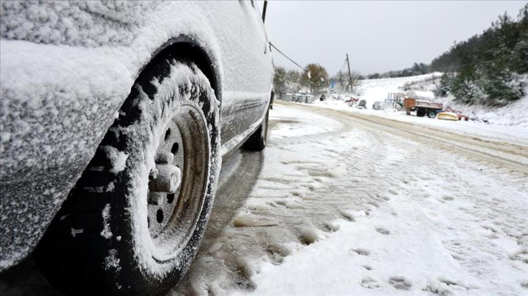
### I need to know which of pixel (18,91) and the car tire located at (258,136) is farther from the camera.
car tire located at (258,136)

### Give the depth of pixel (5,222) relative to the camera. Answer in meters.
0.926

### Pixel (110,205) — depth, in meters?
1.118

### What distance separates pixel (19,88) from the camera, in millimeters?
853

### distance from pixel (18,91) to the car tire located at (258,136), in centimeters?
357.1

